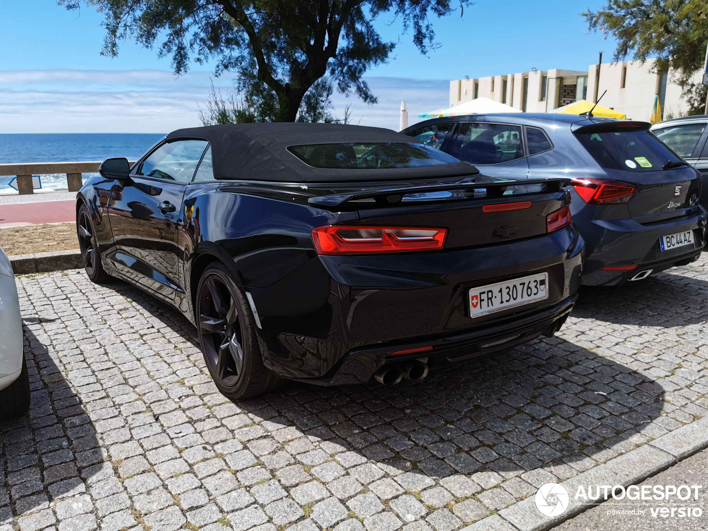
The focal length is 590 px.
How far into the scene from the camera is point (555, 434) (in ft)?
9.84

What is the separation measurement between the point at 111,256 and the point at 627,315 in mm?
4398

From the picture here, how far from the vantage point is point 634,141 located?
5031 millimetres

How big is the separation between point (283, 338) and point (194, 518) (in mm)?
871

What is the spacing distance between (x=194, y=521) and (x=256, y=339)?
0.94m

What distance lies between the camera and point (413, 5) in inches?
518

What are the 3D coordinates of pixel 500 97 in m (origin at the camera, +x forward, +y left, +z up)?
(71.93, -17.77, 20.36)

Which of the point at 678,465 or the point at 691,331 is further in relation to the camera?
the point at 691,331

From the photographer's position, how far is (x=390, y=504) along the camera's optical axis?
8.05ft

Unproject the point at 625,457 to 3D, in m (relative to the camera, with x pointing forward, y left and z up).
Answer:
(2.77, -1.26, -0.89)

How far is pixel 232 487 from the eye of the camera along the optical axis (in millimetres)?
2570

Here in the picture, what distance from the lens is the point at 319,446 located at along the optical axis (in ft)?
9.54

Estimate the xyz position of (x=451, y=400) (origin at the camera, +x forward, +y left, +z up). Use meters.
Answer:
(3.39, -0.56, -0.77)

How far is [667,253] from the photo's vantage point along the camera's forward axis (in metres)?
4.85

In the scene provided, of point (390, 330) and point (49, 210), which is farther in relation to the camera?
point (49, 210)

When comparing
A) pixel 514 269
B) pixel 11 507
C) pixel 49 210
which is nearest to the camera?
pixel 11 507

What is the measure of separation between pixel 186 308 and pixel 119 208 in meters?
1.43

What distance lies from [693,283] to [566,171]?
84.8 inches

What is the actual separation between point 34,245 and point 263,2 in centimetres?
660

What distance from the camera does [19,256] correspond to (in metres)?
6.44

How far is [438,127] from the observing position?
6.20 m

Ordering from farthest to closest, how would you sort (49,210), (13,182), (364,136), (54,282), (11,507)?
(13,182)
(49,210)
(54,282)
(364,136)
(11,507)

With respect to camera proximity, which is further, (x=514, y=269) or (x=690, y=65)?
(x=690, y=65)
